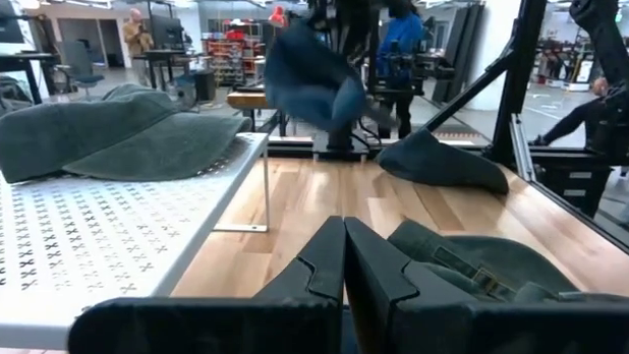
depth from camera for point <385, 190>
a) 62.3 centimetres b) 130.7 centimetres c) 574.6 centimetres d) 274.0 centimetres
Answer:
a
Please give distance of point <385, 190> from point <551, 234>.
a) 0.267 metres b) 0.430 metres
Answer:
a
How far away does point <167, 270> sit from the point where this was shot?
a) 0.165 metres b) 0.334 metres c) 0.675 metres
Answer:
a
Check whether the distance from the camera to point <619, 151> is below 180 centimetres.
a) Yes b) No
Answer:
a
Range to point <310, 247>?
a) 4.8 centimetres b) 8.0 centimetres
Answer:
b
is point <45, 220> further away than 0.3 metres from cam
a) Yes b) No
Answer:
b
